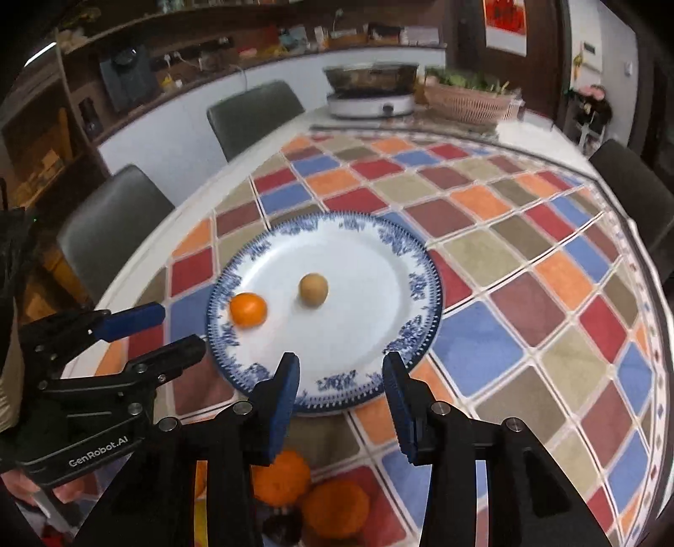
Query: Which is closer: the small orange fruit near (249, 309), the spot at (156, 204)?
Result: The small orange fruit near (249, 309).
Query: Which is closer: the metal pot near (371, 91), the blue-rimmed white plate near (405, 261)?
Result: The blue-rimmed white plate.
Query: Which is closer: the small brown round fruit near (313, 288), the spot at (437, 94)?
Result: The small brown round fruit near (313, 288).
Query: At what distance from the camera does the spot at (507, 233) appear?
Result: 25.5 centimeters.
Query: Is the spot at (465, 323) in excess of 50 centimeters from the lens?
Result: No.
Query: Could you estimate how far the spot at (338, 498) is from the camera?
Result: 11.0 centimeters.
